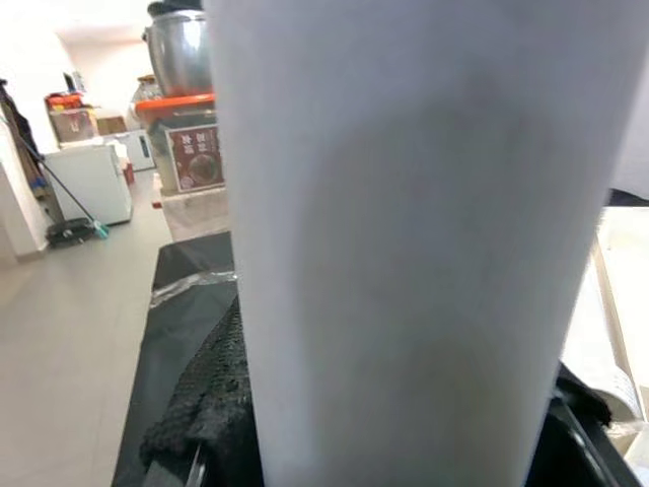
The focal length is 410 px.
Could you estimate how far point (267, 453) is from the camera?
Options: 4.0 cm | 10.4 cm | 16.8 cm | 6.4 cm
6.4 cm

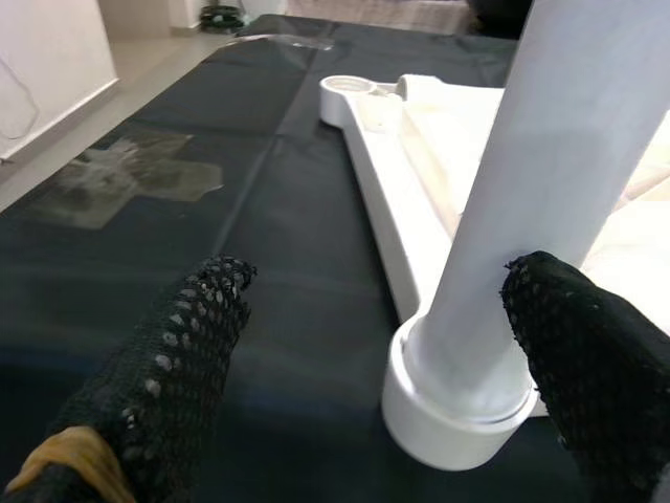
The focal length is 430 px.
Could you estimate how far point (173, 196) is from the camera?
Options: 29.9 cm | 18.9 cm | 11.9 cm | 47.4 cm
29.9 cm

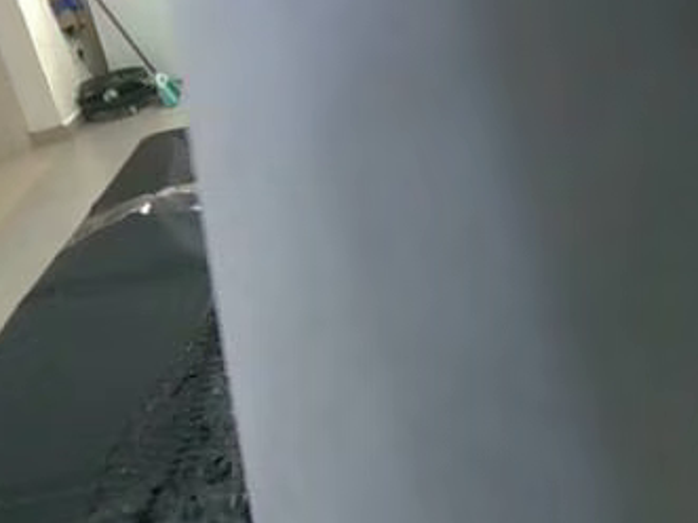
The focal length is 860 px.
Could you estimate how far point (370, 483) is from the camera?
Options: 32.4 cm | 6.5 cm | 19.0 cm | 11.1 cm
6.5 cm

